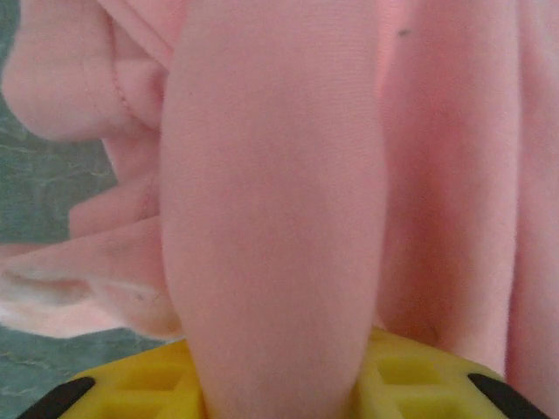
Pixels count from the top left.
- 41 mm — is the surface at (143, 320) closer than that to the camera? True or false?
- false
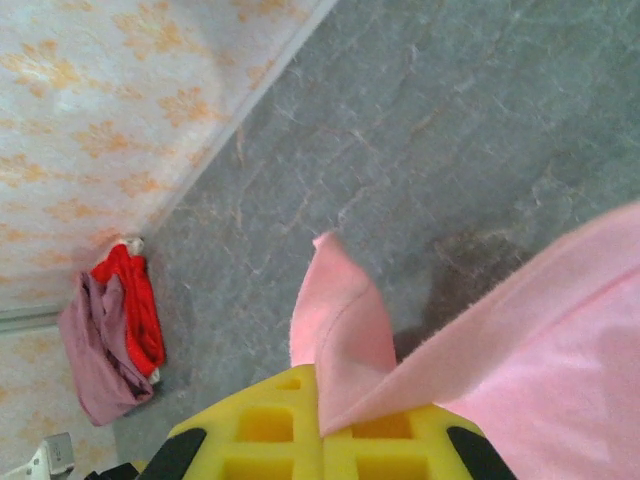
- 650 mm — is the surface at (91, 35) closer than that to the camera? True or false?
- true
